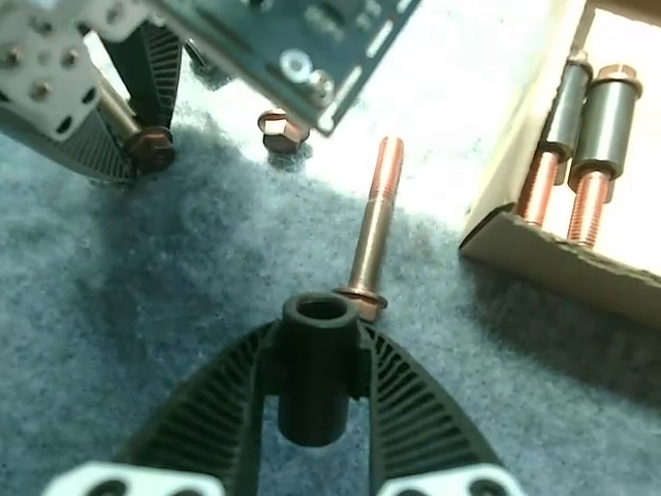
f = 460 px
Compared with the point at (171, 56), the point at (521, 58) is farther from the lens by 38 mm.
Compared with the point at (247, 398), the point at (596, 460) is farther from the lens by 63 mm.
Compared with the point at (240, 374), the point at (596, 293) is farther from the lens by 54 mm.
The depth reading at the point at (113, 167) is 163 mm.
